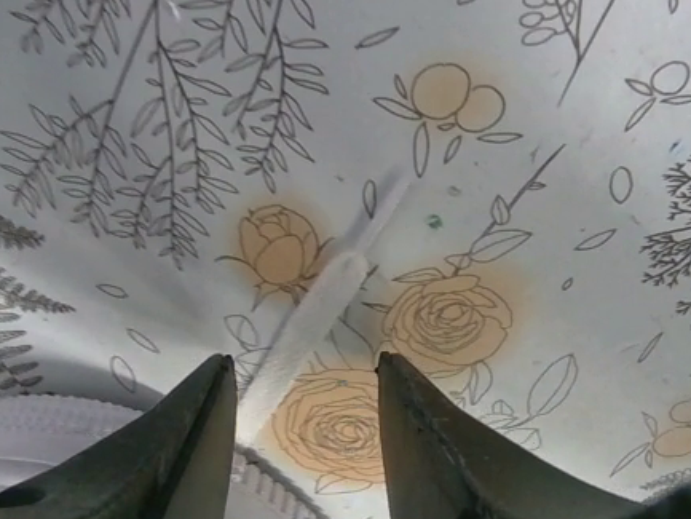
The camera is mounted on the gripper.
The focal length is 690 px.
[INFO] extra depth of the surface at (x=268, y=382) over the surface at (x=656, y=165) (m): 0.038
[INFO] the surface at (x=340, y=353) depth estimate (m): 0.156
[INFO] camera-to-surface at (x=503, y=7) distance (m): 0.110
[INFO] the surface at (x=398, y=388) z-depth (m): 0.124
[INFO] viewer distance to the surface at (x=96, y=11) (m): 0.114
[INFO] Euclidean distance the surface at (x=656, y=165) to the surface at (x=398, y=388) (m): 0.060
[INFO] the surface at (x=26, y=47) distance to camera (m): 0.118
